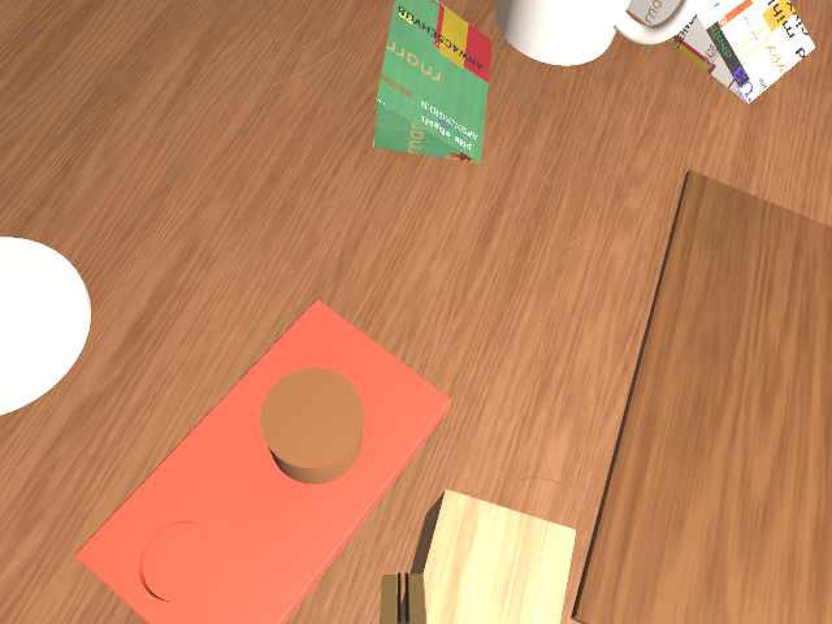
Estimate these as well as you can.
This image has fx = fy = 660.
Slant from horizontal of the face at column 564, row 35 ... 89°
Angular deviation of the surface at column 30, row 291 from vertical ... 90°
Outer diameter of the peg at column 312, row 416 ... 0.036 m
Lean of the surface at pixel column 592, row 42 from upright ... 1°
